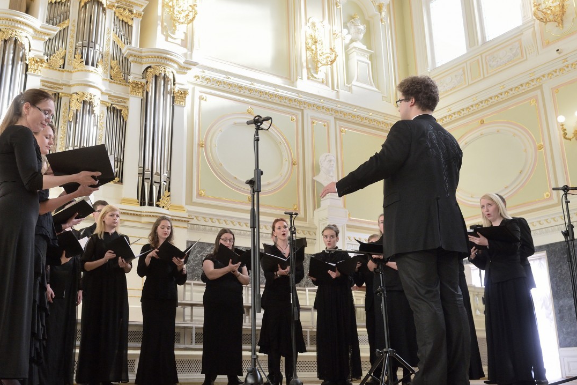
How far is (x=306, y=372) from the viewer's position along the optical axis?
631 centimetres

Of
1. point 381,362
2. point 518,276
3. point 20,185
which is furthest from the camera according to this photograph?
point 518,276

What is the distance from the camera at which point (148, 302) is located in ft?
15.0

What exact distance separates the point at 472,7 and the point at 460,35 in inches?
21.8

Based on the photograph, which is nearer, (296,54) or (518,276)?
(518,276)

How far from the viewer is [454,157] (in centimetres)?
317

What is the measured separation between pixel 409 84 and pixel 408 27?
9.74 meters

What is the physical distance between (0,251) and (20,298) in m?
0.21

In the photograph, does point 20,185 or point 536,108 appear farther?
point 536,108

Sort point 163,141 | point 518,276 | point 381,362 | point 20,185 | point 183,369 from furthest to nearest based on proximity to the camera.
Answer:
point 163,141 → point 183,369 → point 518,276 → point 381,362 → point 20,185

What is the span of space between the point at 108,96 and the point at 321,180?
12.1 ft

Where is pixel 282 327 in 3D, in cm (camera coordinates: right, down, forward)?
(-5, 109, 494)

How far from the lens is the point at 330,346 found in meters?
4.97

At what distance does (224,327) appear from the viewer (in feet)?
15.7

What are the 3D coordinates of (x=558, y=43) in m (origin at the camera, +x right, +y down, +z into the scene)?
(4.10, -2.28, 9.51)

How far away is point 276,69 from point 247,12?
1.12 m

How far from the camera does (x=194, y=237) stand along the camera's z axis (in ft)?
28.9

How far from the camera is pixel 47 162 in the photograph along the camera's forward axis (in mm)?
2681

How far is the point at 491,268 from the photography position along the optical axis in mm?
4625

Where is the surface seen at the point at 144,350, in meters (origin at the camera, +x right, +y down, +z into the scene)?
(-1.08, 1.18, 4.48)

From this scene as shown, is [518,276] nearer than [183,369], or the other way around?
[518,276]

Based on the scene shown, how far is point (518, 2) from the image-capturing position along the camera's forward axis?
410 inches

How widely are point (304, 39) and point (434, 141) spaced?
8.24m
